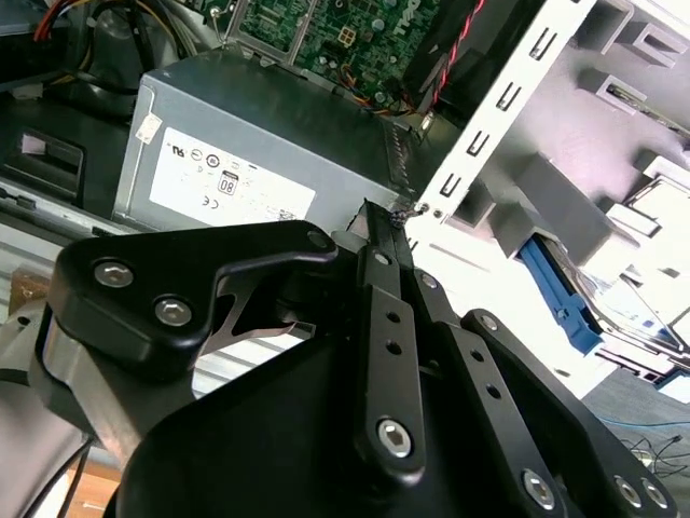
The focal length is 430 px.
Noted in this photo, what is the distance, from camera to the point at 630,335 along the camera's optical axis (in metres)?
0.271

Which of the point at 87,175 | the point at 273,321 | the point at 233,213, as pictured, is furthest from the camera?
the point at 87,175

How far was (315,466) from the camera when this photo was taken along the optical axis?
6.2 centimetres

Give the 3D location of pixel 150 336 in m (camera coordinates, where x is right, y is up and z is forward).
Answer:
(-0.030, -0.012, 0.067)

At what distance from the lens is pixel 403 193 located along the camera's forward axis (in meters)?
0.217

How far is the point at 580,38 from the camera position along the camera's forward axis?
29.7cm

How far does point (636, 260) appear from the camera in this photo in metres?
0.413

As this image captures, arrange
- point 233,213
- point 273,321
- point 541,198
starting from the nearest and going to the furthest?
point 273,321, point 233,213, point 541,198

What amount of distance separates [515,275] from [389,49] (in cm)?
24.9

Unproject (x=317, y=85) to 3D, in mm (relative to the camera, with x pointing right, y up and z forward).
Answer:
(-20, 130, 324)

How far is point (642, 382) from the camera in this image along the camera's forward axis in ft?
5.300

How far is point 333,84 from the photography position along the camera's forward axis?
322mm

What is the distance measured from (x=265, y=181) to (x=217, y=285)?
0.455ft

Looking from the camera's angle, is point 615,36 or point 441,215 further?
point 615,36

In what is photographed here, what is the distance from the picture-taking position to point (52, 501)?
0.420 meters

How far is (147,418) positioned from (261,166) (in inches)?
6.36

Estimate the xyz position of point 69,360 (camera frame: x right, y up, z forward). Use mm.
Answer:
(-49, -18, 75)

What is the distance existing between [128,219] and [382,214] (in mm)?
148

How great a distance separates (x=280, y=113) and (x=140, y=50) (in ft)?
0.539

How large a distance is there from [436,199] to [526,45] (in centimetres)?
7.1

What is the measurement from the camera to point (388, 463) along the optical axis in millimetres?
59

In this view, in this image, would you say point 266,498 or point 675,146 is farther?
point 675,146

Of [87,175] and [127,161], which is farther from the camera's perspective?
[87,175]
